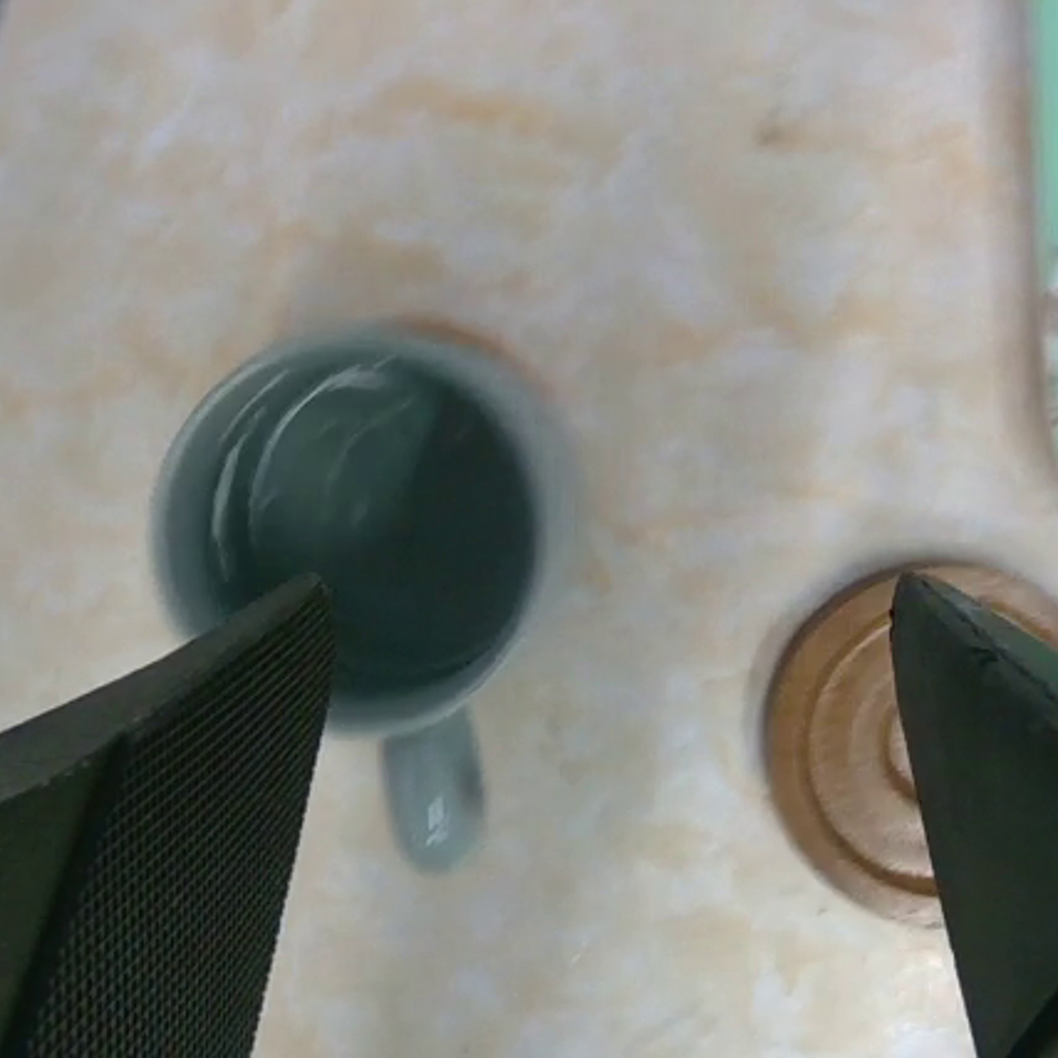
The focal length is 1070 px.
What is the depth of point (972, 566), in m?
0.329
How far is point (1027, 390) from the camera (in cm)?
33.2
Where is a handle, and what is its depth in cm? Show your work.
Position in the image: (429, 759)
Endpoints: (426, 726), (445, 871)
Size in the image = √((445 - 426)² + (871 - 726)²) = 146 px
True size ≈ 3.6 cm
Depth = focal length · true size / size in the image = 1070 · 3.6 / 146 = 26.4 cm
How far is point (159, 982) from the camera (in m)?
0.090
